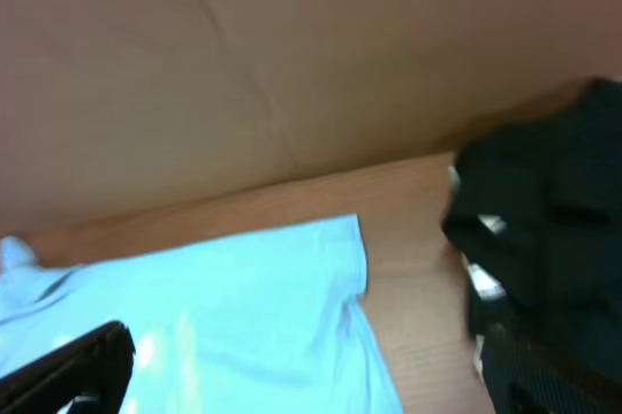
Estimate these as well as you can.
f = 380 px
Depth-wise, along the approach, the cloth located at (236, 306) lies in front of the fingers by 33 cm.
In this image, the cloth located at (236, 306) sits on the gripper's left.
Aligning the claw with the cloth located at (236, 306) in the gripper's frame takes 10 cm to the left and 26 cm down.
